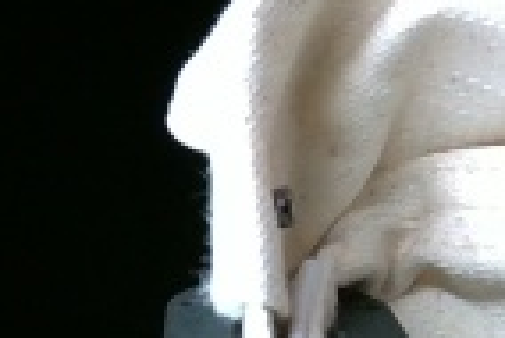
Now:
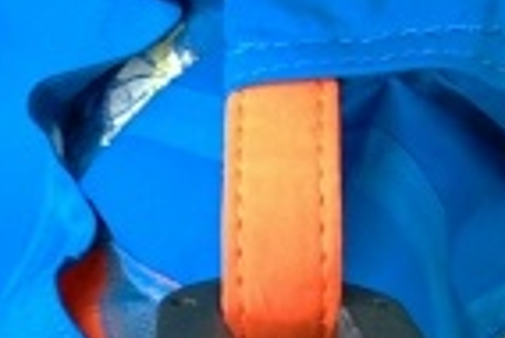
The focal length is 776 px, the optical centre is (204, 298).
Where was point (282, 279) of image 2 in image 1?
moved
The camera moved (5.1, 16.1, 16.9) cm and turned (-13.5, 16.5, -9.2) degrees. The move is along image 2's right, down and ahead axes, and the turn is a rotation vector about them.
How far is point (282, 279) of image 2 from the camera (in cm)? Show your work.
Match in image 1: it moved, so can't triangulate
Depth by eye ≈ 9.6 cm
